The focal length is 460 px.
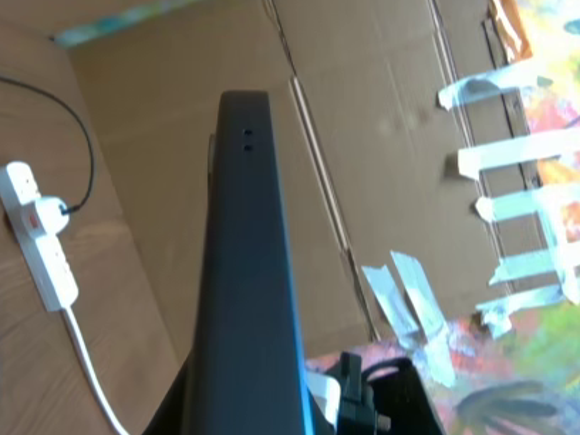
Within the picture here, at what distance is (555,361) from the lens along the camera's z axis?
108.0 cm

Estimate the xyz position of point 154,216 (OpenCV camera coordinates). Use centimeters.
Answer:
(-30.3, -0.2, 100.7)

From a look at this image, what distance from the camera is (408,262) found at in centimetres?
103.0

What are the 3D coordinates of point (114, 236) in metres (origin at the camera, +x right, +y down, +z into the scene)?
(-0.355, 0.039, 0.906)

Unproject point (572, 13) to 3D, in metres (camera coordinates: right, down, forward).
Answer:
(0.561, -0.408, 0.956)

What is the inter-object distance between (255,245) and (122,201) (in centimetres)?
99.0

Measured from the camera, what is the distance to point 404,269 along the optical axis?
3.387 feet

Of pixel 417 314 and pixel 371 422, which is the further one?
pixel 417 314

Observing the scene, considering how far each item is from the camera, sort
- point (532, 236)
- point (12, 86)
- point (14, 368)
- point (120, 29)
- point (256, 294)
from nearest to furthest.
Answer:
1. point (256, 294)
2. point (14, 368)
3. point (12, 86)
4. point (120, 29)
5. point (532, 236)

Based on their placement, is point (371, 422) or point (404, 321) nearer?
point (371, 422)

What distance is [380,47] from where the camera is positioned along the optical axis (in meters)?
0.95

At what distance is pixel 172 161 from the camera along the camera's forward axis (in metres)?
0.99

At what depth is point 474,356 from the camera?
1.07m

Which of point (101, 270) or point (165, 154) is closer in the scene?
point (101, 270)

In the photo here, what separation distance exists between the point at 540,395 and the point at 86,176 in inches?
42.86

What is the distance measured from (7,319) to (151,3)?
690 mm

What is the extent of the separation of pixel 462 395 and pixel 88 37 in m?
1.14

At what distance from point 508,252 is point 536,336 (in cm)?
20.3

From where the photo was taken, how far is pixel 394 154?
3.250ft

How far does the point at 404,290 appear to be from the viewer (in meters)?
1.04

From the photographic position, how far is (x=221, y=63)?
95.4cm

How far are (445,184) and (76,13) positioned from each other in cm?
81.2

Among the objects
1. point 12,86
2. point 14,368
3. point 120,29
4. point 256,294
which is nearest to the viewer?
point 256,294
